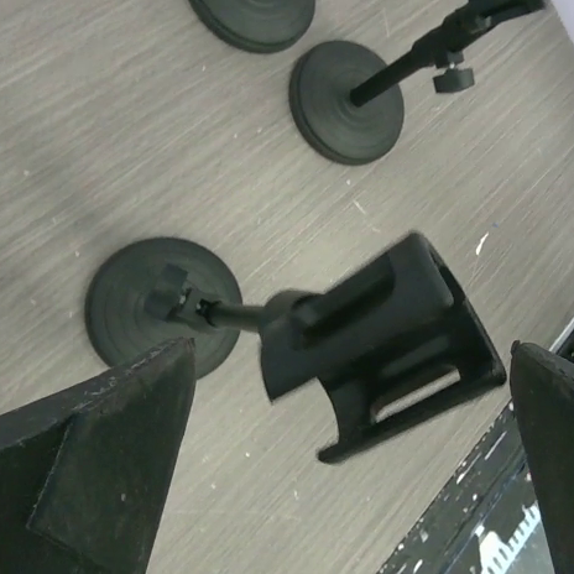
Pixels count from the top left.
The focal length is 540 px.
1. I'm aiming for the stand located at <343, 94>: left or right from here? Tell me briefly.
The lateral correction needed for the stand located at <343, 94> is to the left.
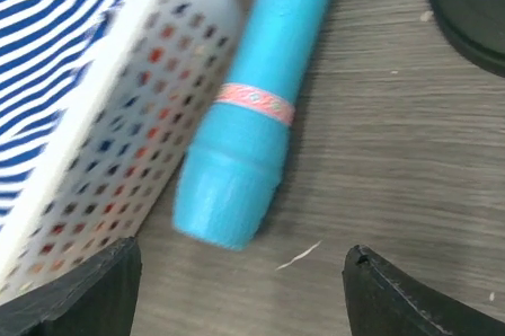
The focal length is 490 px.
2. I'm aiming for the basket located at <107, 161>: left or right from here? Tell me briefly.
The lateral correction needed for the basket located at <107, 161> is to the left.
